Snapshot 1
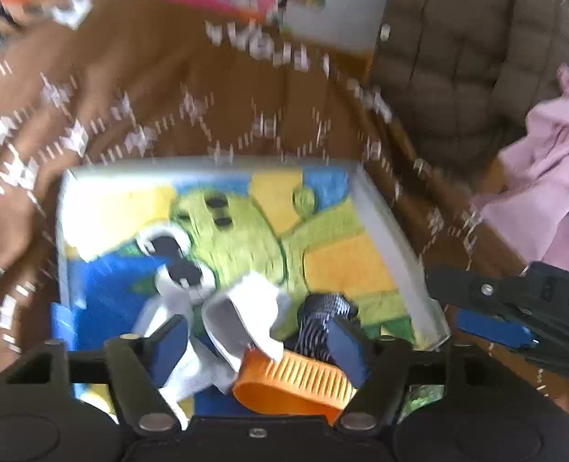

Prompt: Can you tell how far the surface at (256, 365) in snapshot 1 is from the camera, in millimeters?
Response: 238

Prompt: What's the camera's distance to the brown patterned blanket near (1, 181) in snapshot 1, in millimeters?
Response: 230

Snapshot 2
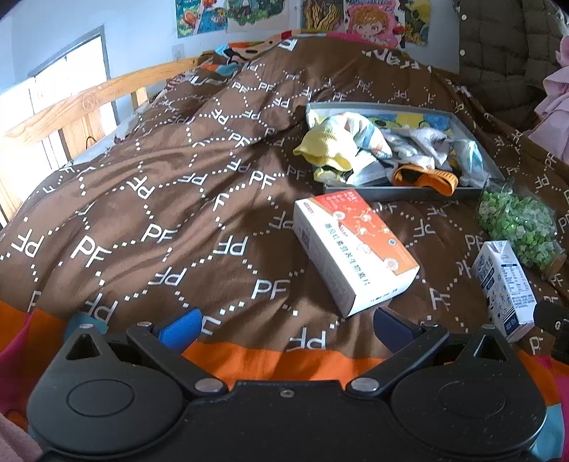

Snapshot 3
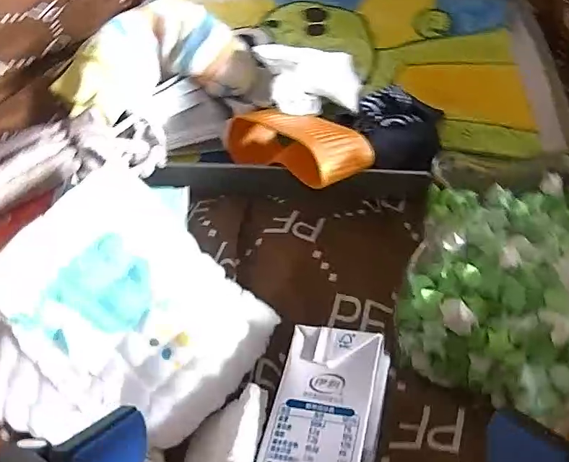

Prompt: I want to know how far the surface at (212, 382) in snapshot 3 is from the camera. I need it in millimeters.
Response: 220

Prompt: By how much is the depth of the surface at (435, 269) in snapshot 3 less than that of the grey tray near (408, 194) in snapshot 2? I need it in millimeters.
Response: 119

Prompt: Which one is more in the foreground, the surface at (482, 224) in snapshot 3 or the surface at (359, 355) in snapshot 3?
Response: surface at (359, 355) in snapshot 3

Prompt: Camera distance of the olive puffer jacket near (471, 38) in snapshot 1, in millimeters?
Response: 494

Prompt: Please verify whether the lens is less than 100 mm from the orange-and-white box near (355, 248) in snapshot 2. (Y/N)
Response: N

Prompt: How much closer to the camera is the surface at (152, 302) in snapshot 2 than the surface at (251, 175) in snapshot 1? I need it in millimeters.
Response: 173

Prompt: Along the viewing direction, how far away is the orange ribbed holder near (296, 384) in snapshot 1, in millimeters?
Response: 229

